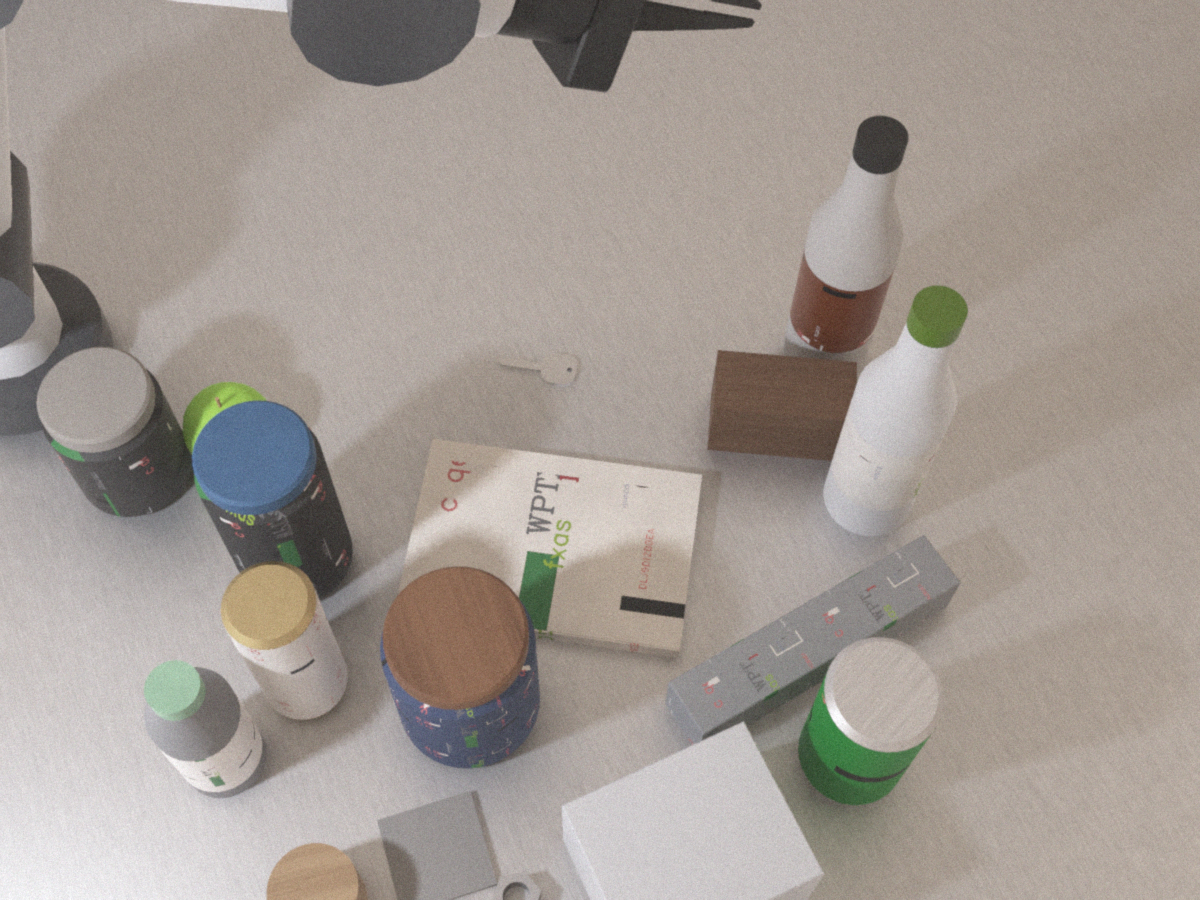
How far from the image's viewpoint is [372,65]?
0.772m

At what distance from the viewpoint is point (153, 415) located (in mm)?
926

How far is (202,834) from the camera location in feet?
2.927

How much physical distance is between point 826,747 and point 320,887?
299 mm

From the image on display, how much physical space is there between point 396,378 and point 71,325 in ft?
0.740

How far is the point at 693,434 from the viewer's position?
1025 millimetres

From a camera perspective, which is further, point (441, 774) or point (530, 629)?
point (441, 774)

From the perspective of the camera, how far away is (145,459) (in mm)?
935

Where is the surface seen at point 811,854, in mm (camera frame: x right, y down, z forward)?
(116, 222, 808)

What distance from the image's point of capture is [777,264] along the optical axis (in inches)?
43.03

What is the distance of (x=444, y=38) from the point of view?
0.766 metres

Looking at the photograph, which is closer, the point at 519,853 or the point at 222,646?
the point at 519,853

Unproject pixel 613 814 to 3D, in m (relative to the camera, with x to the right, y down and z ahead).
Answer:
(0.007, 0.202, 0.817)

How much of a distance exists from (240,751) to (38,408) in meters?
0.249

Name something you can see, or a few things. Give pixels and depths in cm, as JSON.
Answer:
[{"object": "tile", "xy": [437, 850], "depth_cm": 88.5}, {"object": "can", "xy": [285, 639], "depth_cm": 81.1}]

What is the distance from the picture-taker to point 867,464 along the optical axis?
91.0 centimetres

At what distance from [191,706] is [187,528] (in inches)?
8.61

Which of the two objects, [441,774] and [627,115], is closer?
[441,774]
